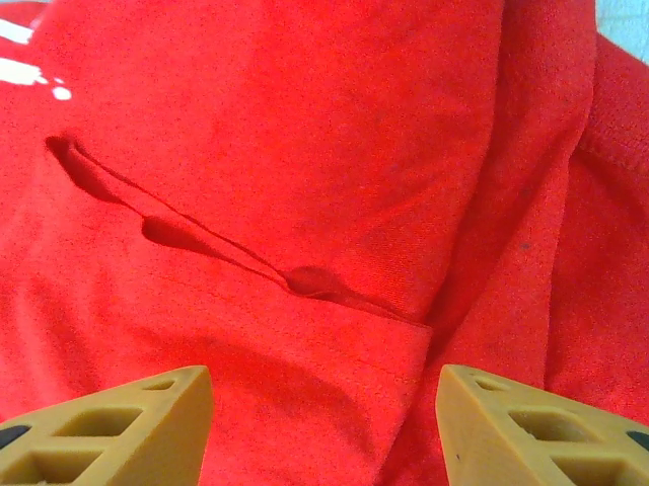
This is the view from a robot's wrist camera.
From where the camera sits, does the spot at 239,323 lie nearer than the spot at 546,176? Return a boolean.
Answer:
false
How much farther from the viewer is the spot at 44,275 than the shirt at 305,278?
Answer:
about 28 millimetres
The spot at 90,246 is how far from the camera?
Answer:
about 165 millimetres
